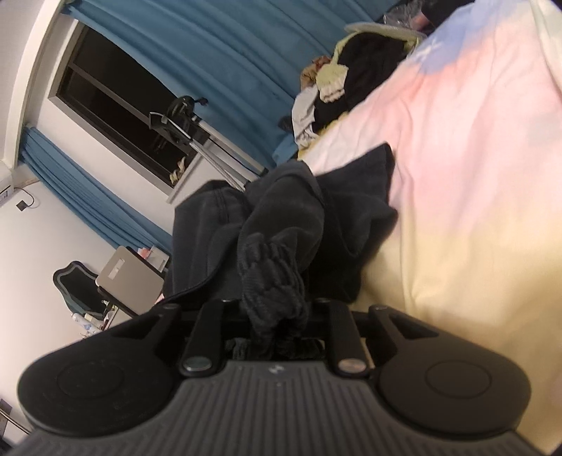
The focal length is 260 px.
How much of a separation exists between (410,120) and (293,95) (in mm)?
1211

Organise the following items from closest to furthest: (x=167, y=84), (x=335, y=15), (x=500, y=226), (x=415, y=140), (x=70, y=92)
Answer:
1. (x=500, y=226)
2. (x=415, y=140)
3. (x=335, y=15)
4. (x=167, y=84)
5. (x=70, y=92)

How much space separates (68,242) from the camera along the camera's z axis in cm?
162.6

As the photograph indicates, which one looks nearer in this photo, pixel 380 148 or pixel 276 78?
pixel 380 148

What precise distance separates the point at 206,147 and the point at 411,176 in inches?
44.90

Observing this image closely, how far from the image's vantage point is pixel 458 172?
0.187 metres

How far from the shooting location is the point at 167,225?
1.954m

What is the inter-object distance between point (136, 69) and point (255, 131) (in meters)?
0.968

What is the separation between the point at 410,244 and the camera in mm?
191

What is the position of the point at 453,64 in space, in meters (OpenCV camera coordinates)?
(0.244, -0.225, 0.246)

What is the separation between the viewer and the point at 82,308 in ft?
4.604

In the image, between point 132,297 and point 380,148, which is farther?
point 132,297

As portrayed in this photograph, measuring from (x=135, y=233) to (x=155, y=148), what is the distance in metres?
0.678

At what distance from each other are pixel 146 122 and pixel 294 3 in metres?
1.240

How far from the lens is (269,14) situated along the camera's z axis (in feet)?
3.488

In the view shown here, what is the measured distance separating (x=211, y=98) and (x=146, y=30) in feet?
2.072

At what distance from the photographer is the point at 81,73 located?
1313 millimetres

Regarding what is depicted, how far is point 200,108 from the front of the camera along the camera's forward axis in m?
1.270

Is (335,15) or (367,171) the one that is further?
(335,15)

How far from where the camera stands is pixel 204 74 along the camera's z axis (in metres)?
1.243

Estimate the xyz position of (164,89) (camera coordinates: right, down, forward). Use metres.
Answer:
(-0.732, -0.904, 1.441)

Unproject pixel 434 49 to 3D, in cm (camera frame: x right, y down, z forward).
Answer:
(26.2, -29.5, 29.9)

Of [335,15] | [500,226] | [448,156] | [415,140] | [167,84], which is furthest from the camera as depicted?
[167,84]
